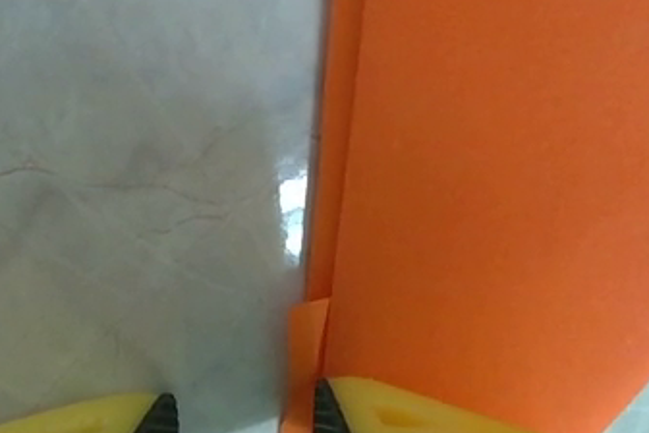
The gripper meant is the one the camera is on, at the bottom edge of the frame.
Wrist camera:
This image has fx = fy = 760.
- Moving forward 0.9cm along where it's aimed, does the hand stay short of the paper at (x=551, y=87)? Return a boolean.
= True
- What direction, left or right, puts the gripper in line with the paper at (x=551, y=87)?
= right
